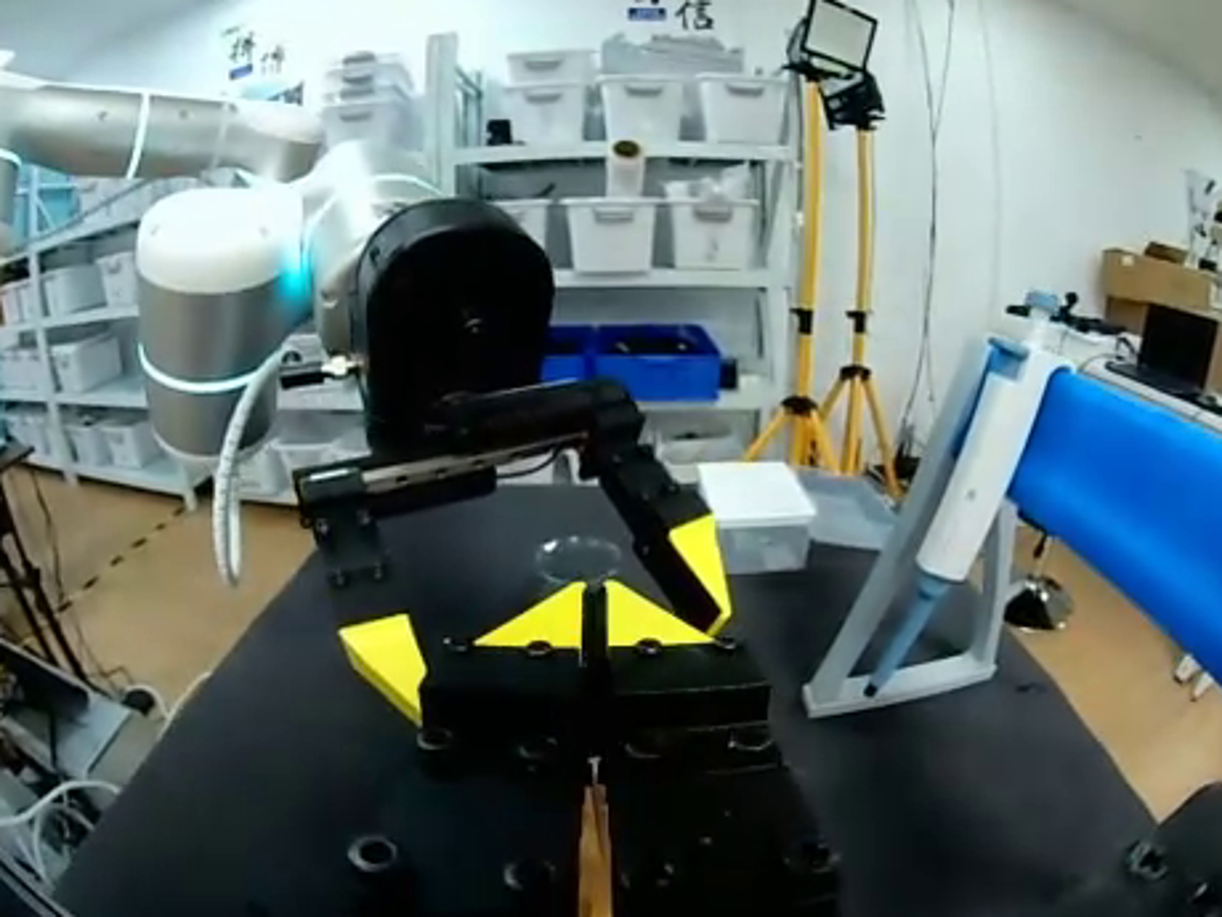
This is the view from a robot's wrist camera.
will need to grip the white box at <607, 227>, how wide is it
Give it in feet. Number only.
0.8

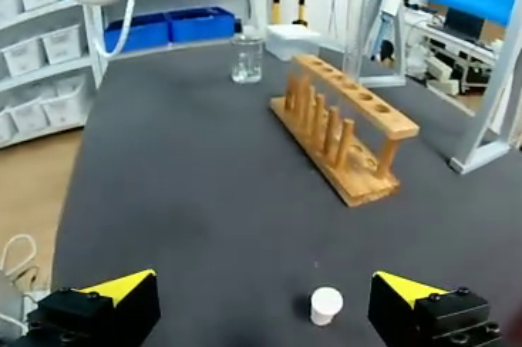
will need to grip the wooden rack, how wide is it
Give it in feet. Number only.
0.3

